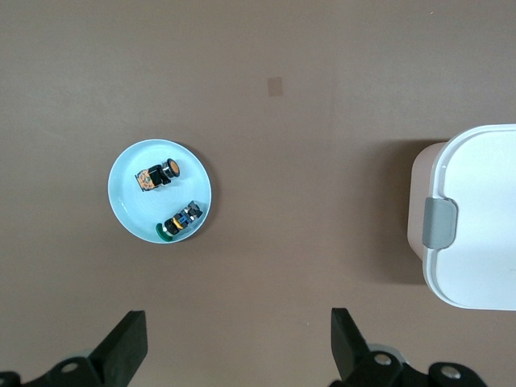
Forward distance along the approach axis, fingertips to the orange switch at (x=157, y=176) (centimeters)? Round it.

37 cm from the fingertips.

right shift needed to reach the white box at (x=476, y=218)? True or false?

True

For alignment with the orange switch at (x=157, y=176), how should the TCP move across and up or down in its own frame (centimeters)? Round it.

Move 16 cm to the left and 7 cm up.

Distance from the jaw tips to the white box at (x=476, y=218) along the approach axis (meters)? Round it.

Roughly 0.22 m.

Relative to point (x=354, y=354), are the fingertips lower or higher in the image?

In the image, the fingertips appear higher than point (x=354, y=354).

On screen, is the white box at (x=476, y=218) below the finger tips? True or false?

False.

